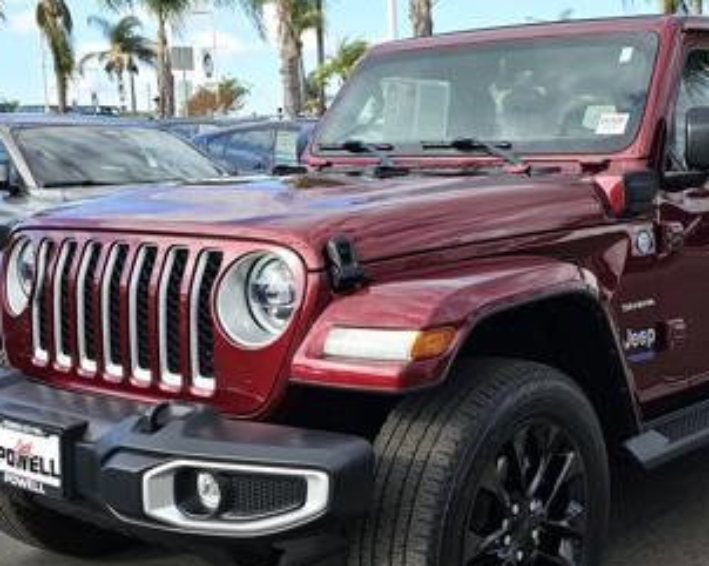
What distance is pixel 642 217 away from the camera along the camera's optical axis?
3483 millimetres

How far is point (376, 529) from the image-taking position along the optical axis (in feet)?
8.69

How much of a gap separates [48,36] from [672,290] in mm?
36272

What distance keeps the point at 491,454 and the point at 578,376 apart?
762 millimetres

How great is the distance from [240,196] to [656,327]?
138 cm

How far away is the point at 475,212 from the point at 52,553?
203 cm

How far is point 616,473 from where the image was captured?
15.5ft

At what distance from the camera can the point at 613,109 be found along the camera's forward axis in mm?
3722

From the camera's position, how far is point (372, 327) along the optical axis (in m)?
2.61

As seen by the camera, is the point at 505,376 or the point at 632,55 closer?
the point at 505,376

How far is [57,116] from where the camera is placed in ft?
26.4

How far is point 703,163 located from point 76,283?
75.8 inches

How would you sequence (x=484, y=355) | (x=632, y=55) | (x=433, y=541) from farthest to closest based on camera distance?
(x=632, y=55) → (x=484, y=355) → (x=433, y=541)

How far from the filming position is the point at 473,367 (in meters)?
2.83

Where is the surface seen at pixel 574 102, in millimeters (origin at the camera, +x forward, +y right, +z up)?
(3825, 759, 626)

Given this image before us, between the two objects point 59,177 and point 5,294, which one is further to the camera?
point 59,177

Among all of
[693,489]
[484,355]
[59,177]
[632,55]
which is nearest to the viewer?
[484,355]

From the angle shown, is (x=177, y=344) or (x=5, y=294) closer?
(x=177, y=344)

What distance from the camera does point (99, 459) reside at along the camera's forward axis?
2.70 metres

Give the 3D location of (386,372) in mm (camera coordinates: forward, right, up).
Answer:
(2548, 73, -201)

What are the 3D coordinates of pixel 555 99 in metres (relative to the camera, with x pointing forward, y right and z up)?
(3.87, 0.70, 0.64)

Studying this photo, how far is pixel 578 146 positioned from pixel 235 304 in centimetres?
146

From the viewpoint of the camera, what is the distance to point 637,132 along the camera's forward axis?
3614mm
